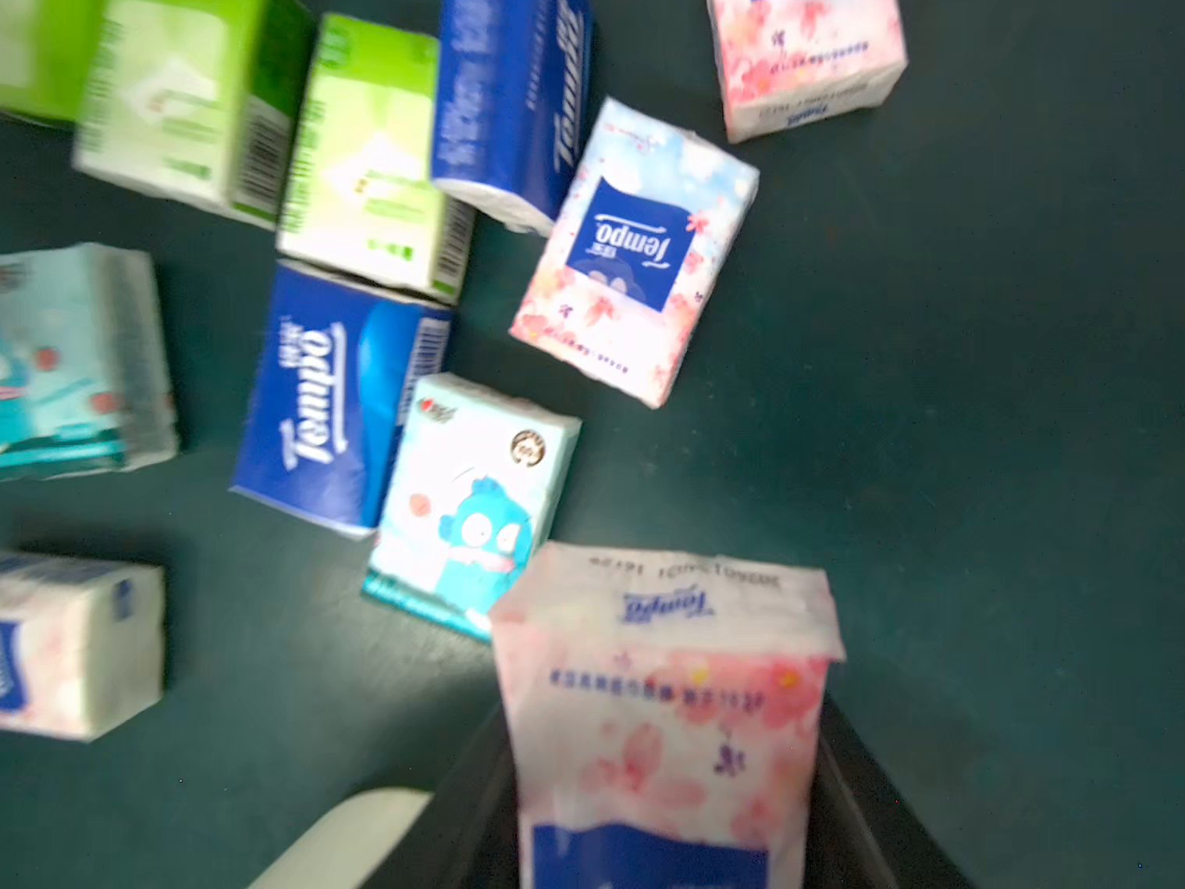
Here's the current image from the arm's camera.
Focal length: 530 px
Input: Cutting a strip off one side of this photo to lose the light blue cartoon packet at (x=483, y=454) but keep the pink packet at (x=665, y=659), which side should I cut, right or left?
Options: left | right
Output: left
Input: Assuming the pink packet at (x=665, y=659) and the light blue cartoon packet at (x=483, y=454) were identical in real size, which would cover more pixels, the pink packet at (x=665, y=659) or the light blue cartoon packet at (x=483, y=454)?
Options: the pink packet | the light blue cartoon packet
Output: the pink packet
